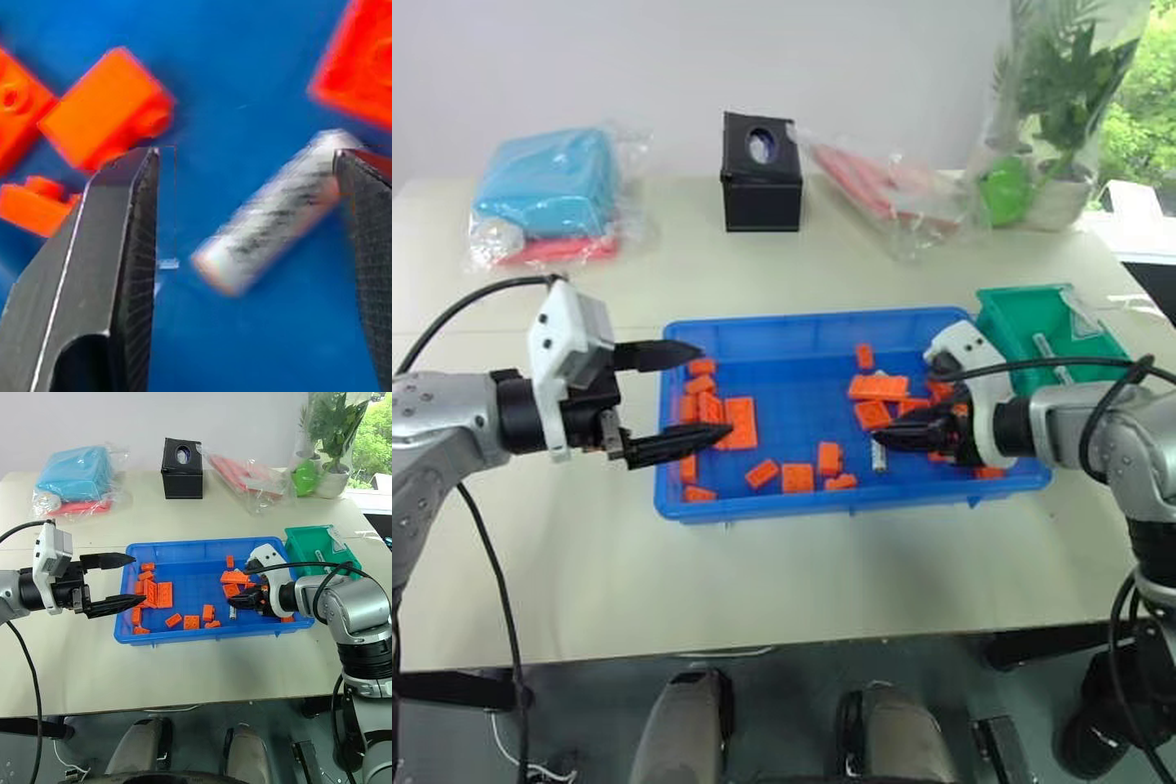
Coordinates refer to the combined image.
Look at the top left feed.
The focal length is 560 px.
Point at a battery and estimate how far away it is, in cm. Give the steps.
Location: (273, 213)
Endpoints: (207, 282), (357, 140)
Apparent size = √((357 − 207)² + (282 − 140)²) = 207 px
Physical size ≈ 5.1 cm
Distance = focal length × physical size ÷ apparent size = 560 × 5.1 ÷ 207 = 13.8 cm
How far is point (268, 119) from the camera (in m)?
0.149
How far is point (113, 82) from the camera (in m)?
0.155
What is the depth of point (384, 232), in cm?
8.2
